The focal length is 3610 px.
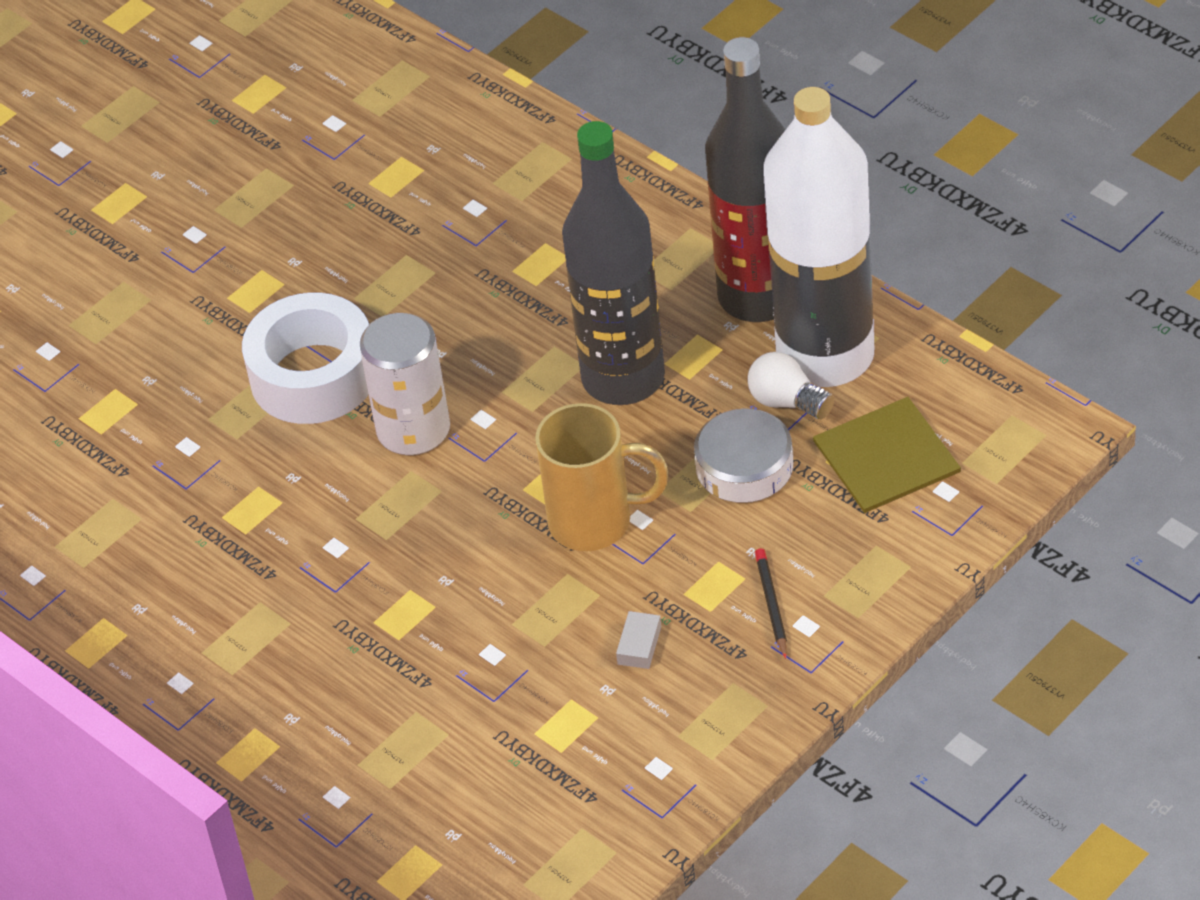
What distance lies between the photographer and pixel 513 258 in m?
3.351

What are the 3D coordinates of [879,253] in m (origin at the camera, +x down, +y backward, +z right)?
(-0.232, -4.266, 0.330)

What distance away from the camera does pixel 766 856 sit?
372.1cm

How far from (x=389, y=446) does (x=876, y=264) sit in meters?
1.193

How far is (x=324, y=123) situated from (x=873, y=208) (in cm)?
101.6

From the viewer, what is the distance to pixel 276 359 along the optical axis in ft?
10.772

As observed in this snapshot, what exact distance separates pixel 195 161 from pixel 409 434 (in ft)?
1.485

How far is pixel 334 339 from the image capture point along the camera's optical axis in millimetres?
3288

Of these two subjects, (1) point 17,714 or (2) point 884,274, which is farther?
(2) point 884,274

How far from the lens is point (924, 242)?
4271mm

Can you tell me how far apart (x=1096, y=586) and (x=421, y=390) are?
105.8cm

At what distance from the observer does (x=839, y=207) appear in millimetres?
3049

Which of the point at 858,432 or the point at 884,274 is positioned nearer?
the point at 858,432

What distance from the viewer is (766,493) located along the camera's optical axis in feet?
10.261

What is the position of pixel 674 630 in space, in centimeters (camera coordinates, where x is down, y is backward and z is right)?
(15.2, -305.1, 6.3)

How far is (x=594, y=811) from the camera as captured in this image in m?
2.936

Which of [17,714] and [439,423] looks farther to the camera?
[439,423]
